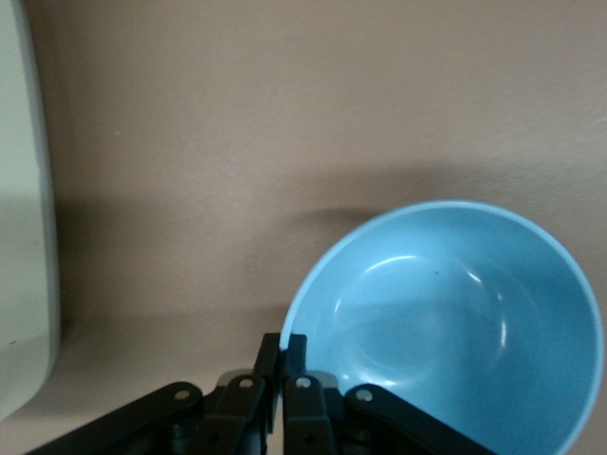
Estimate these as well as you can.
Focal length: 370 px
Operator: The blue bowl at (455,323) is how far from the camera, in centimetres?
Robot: Approx. 18.3 centimetres
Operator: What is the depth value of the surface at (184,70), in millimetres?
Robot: Approx. 195 millimetres
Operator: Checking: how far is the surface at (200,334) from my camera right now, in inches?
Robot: Approx. 8.3 inches
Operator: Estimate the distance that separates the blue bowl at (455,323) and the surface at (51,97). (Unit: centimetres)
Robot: Approx. 24.5 centimetres
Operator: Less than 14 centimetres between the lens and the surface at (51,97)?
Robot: No
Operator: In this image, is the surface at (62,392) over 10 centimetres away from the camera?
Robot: Yes
